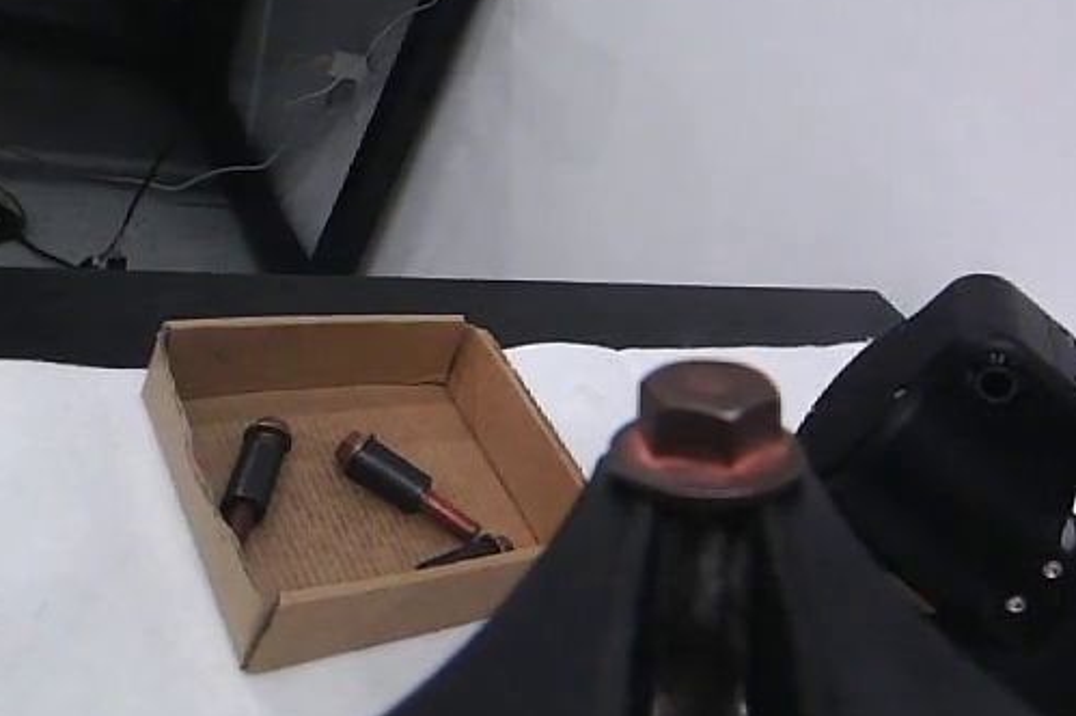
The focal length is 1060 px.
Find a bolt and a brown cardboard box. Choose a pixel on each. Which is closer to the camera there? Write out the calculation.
Bolt: pixel (716, 419), depth: about 10.5 cm
Brown cardboard box: pixel (434, 408), depth: about 55.2 cm
Comparison: 10.5 < 55.2
Closer: bolt
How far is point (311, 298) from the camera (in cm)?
58.4
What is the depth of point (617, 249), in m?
1.148
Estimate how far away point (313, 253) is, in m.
1.595
